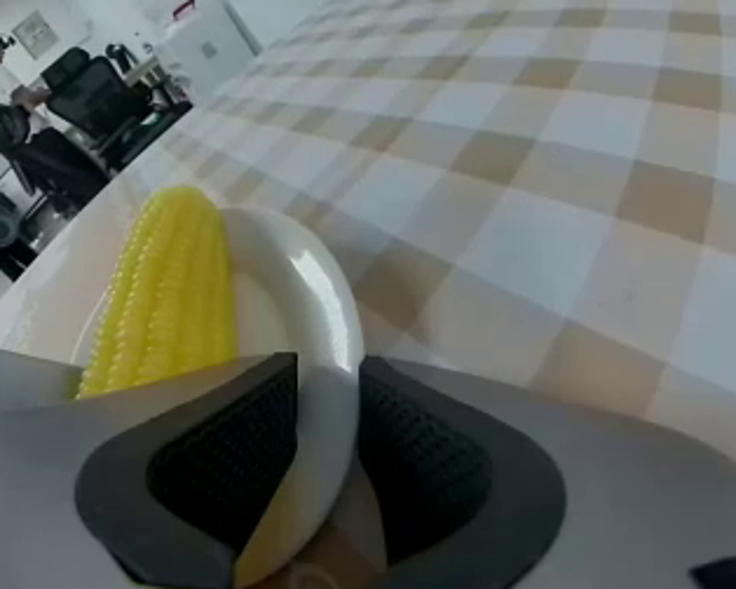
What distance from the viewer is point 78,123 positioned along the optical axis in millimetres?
1430

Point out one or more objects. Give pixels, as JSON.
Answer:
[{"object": "corn", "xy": [162, 280]}, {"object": "plate", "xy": [317, 296]}]

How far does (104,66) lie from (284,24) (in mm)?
1539

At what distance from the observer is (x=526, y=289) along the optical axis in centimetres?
10.7

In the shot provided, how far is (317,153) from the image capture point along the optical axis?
0.193 metres

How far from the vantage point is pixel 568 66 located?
0.141 metres

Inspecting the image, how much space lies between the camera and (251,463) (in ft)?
0.306

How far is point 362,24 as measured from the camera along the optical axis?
0.295 m

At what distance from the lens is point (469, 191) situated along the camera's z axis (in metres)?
0.134

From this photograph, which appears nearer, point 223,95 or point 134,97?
point 223,95

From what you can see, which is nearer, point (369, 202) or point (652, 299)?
point (652, 299)

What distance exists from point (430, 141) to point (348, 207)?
0.052m

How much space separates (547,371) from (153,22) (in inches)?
58.04

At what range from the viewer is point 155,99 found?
5.397 feet

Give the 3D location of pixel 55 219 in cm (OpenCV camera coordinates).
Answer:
(-333.5, -56.4, 291.3)

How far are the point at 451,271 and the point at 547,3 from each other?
220 mm

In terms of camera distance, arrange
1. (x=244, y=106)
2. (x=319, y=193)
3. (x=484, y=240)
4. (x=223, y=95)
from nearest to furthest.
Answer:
(x=484, y=240)
(x=319, y=193)
(x=244, y=106)
(x=223, y=95)

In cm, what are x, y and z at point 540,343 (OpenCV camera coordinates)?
(4.8, 1.6, 9.9)
